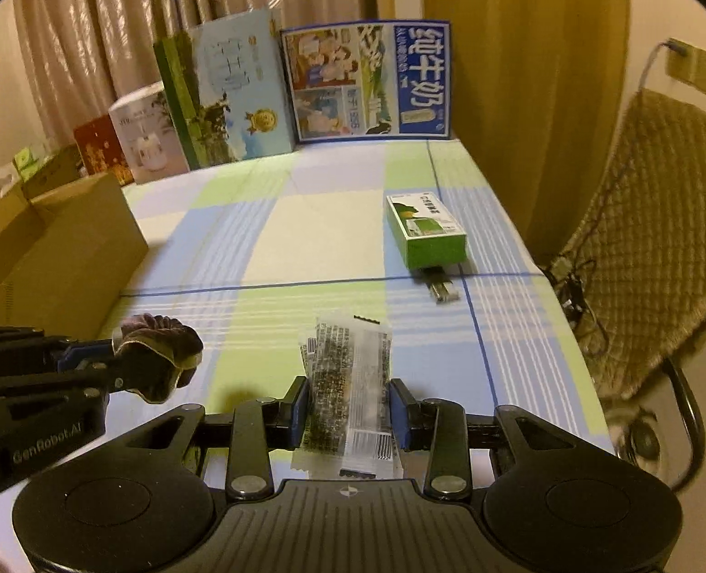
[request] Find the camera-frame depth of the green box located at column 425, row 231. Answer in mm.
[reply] 298 mm
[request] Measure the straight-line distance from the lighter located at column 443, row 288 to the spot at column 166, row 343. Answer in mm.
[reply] 235 mm
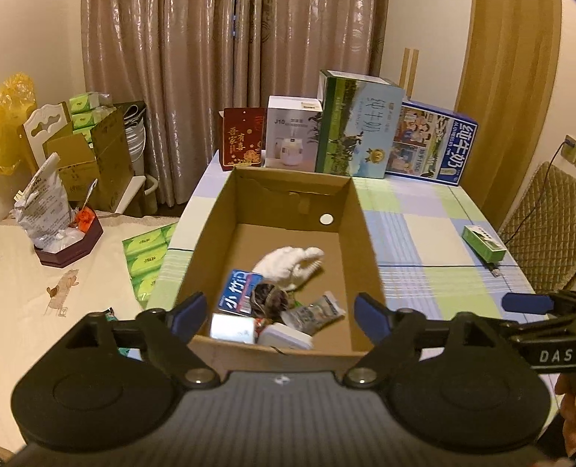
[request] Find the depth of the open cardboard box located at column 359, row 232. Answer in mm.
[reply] 397 mm
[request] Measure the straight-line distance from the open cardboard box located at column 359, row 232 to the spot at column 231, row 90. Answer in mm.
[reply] 1345 mm
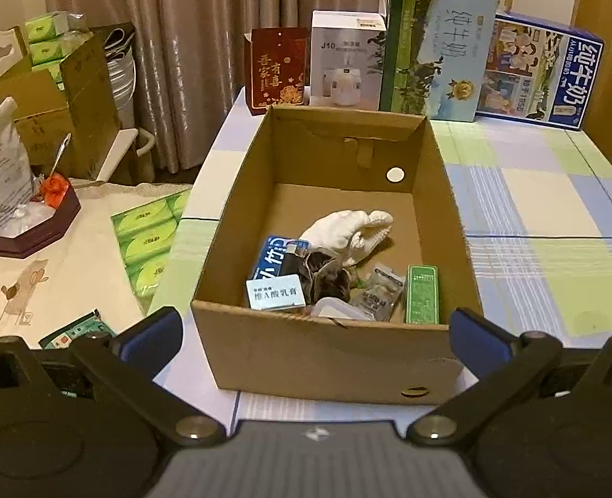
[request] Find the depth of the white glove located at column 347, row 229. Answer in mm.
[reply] 460 mm
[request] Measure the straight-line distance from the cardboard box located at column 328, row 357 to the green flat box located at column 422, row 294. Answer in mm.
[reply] 123 mm
